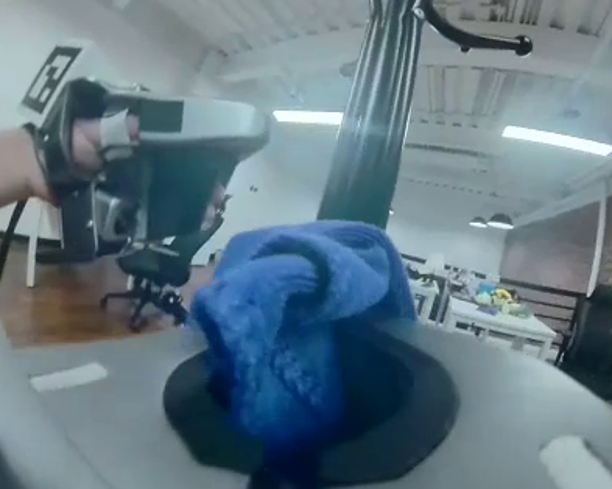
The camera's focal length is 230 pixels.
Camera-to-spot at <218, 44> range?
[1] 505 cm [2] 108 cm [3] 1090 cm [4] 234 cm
4
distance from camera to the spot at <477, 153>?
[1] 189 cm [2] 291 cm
2
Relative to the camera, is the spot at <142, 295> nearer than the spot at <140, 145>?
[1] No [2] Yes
1
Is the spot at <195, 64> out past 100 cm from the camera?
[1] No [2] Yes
2
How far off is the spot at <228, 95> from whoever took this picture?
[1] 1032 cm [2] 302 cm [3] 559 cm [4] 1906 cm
2
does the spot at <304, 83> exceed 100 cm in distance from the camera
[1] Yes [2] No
1
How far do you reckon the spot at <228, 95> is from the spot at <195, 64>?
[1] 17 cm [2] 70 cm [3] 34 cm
2
